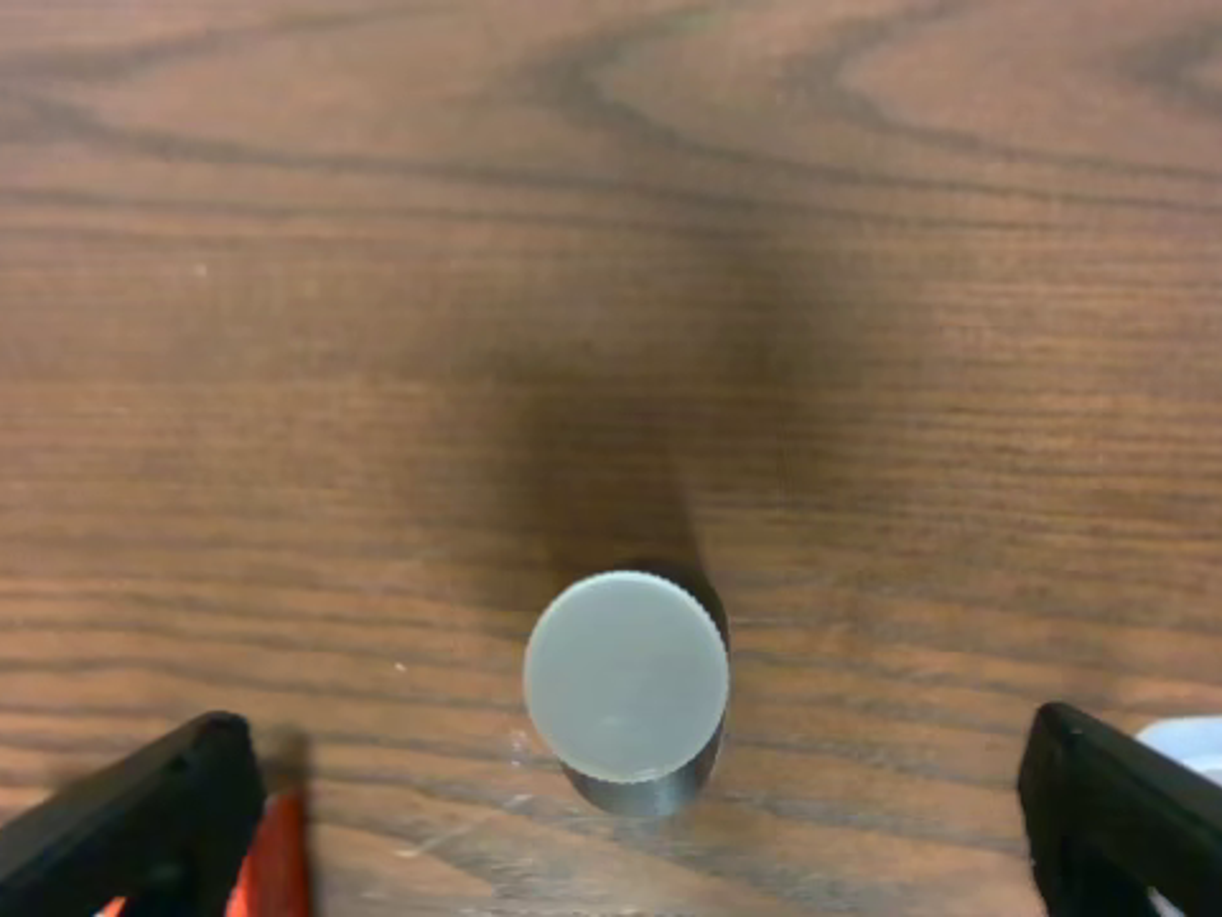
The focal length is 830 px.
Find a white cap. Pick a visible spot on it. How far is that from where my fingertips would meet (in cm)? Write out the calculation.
Where the fingertips would meet: pixel (612, 753), depth ≈ 9.5 cm
White cap: pixel (627, 648), depth ≈ 11.7 cm
Ahead = object depth − fingertip depth = 11.7 − 9.5 = 2.2 cm
Right of the fingertips ≈ 0.2 cm
Down from the fingertips ≈ -0.7 cm
Straight-line distance = √(ahead² + right² + down²) = √(2.2² + 0.2² + (-0.7)²) = 2.3 cm
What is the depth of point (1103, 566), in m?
0.224
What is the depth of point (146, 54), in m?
0.302
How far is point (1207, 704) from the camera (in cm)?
21.2
